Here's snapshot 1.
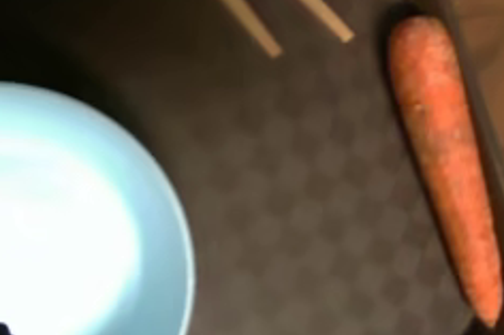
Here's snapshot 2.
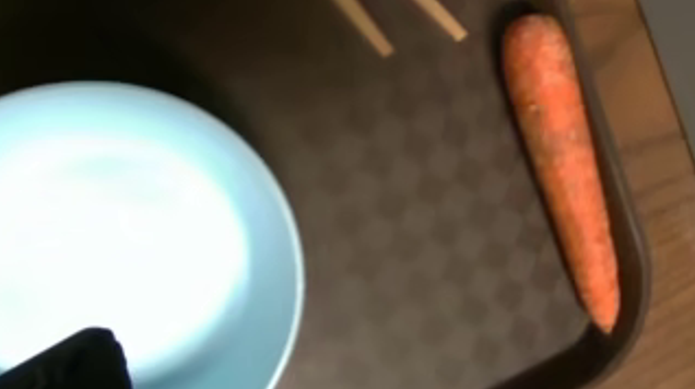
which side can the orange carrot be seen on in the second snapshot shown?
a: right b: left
a
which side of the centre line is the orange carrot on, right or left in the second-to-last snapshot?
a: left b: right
b
